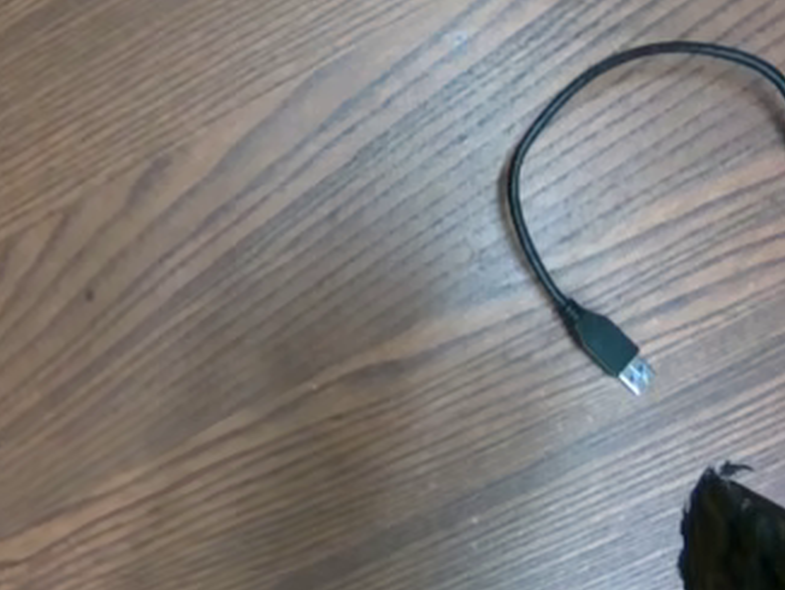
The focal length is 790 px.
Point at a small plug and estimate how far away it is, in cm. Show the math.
Pixel: (605, 340)
Edges: (573, 310), (646, 384)
Span in pixels = √((646 − 573)² + (384 − 310)²) = 104 px
Actual span ≈ 4.2 cm
Depth = focal length × actual span ÷ span in pixels = 790 × 4.2 ÷ 104 = 31.9 cm
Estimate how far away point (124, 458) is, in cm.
35.5
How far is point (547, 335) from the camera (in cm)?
33.1
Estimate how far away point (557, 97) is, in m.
0.334
